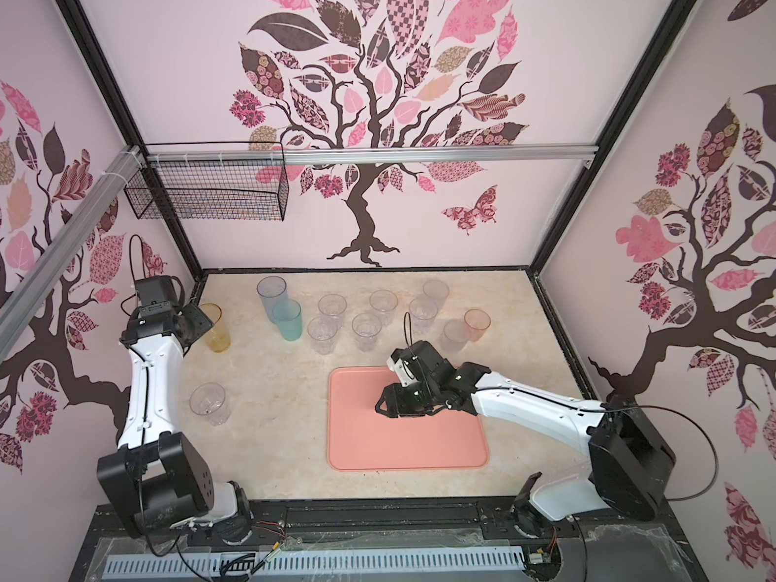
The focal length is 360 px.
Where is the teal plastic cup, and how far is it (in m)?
(288, 314), 1.083 m
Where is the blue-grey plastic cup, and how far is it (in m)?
(272, 290), 1.043 m
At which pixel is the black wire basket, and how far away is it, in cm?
(257, 190), 81.1 cm
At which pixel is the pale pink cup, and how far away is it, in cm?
(456, 335), 105.1 cm
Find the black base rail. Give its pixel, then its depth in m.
(121, 542), 0.748 m
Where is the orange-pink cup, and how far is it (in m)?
(477, 321), 1.006 m
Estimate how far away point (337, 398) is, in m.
0.93
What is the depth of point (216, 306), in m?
0.96
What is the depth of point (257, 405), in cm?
92.9
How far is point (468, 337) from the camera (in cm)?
99.0
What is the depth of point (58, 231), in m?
0.68
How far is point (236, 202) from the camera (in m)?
0.85
